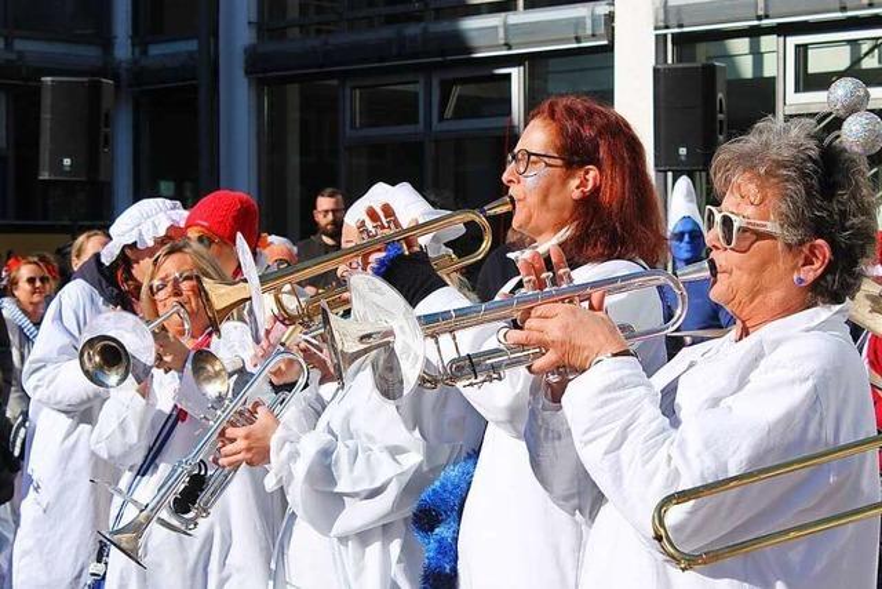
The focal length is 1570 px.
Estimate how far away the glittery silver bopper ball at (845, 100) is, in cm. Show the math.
Edges: (826, 98), (870, 97)
Real size ≈ 13.7 cm
Size in pixels = √((870 − 826)² + (98 − 97)²) = 44 px
Depth = focal length × real size / size in pixels = 1570 × 13.7 / 44 = 488.8 cm
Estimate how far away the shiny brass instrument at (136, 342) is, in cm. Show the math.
Edges: (80, 368), (183, 307)
Real size ≈ 32.7 cm
Size in pixels = √((183 − 80)² + (368 − 307)²) = 120 px
Depth = focal length × real size / size in pixels = 1570 × 32.7 / 120 = 427.8 cm
